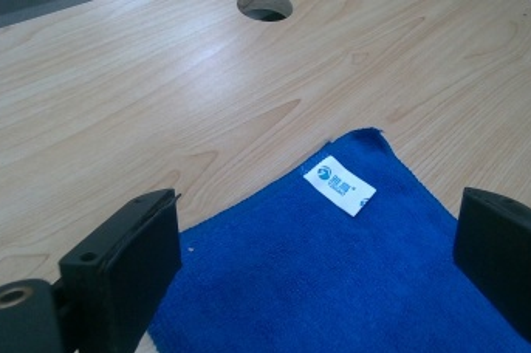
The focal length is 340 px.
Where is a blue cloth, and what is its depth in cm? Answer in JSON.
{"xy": [313, 290], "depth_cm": 16.0}
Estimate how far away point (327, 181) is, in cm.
18.7
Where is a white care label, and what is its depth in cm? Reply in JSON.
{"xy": [336, 181], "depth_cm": 18.7}
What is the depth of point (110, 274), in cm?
6.3
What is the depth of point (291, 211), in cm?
18.2
